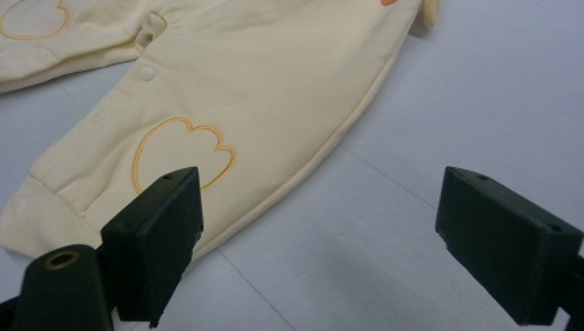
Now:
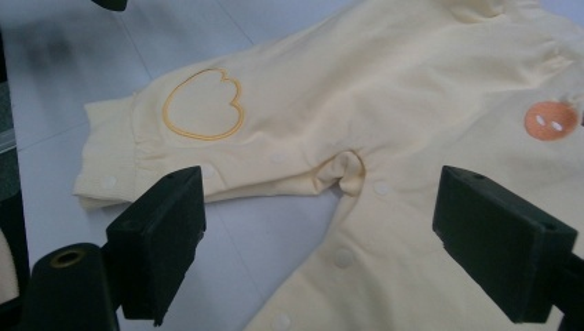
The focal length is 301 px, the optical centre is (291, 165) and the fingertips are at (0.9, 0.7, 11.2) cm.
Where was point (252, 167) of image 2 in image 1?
[79, 43]
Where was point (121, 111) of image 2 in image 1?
out of view
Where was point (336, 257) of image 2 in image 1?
[141, 73]
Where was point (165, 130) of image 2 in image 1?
[1, 37]
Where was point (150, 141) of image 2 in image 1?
out of view
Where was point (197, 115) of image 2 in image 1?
[30, 22]
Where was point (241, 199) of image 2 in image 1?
[81, 74]
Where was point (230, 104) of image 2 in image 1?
[57, 7]
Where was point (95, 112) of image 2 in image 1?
out of view
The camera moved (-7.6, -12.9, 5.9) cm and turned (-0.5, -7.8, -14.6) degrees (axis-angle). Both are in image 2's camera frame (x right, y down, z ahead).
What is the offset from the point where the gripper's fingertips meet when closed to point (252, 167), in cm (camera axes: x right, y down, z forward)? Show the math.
Same point in image 1: (79, 43)
Lens distortion: small
With the camera's turn undone = (79, 43) rotated by (0.5, 7.8, 14.6) degrees = (168, 8)
Disparity in y = 8 - 167 = -159 px
Pixels from centre = 8 - 165 = -157 px
Depth = (focal length * move down - pixels from centre * move ahead) / disparity = (301 * (-12.9) - (-157) * 5.9) / (-159) = (-3882.9 - (-926.3)) / (-159) = -2956.6 / (-159) = 18.6 cm
Right of the camera = (x - centre x) * depth / focal length = (252 - 291) * 18.6 / 301 = -2.4 cm
Down from the camera = (y - centre y) * depth / focal length = (167 - 165) * 18.6 / 301 = 0.1 cm
From the fingertips = (right, down, depth) - fingertips = (-2.4, 0.1, 18.6) - (0.9, 0.7, 11.2) = (-3.3, -0.6, 7.4) cm
Would closing now pinch that exact spot? no
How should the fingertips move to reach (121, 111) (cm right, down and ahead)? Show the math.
Same point in image 1: out of view, so can't triangulate
Depth by eye: about 20.5 cm
Right of the camera = (x - centre x) * depth / focal length = (121 - 291) * 20.5 / 301 = -11.6 cm
Down from the camera = (y - centre y) * depth / focal length = (111 - 165) * 20.5 / 301 = -3.7 cm
From the fingertips = (right, down, depth) - fingertips = (-11.6, -3.7, 20.5) - (0.9, 0.7, 11.2) = (-12.5, -4.4, 9.3) cm
Would closing now pinch that exact spot? no
